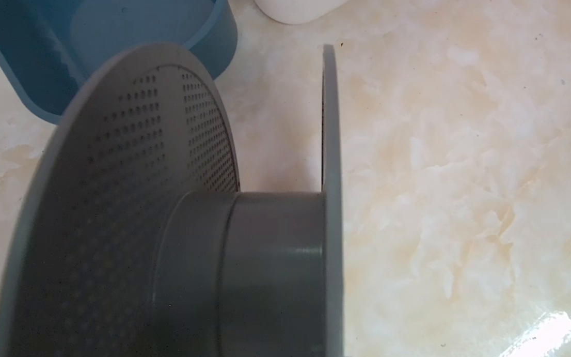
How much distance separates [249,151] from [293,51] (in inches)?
3.55

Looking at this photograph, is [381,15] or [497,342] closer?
[497,342]

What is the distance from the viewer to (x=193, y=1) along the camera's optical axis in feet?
1.064

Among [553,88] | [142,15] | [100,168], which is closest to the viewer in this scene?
[100,168]

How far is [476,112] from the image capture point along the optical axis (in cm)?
26.2

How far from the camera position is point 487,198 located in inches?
9.76

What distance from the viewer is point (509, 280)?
23.4 cm

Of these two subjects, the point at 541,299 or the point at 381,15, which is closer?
the point at 541,299

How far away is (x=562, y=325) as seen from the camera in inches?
8.71

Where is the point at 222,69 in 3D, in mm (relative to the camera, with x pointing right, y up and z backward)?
(-50, 85, -300)

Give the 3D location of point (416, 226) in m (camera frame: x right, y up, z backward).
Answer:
(0.101, -0.034, -0.254)

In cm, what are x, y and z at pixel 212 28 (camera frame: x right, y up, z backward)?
(-4.8, 9.7, -24.9)

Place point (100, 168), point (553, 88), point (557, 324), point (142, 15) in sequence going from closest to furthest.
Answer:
point (100, 168) → point (557, 324) → point (553, 88) → point (142, 15)

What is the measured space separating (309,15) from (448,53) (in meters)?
0.120

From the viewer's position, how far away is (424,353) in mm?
236

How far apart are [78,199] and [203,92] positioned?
69 millimetres

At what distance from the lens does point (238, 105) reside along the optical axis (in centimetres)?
30.3

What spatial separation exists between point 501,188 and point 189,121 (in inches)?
9.13

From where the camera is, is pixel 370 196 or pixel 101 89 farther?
pixel 370 196

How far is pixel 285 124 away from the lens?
11.48 inches

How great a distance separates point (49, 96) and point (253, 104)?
147 millimetres

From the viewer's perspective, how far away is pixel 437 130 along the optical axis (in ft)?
0.872

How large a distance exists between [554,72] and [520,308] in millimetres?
178
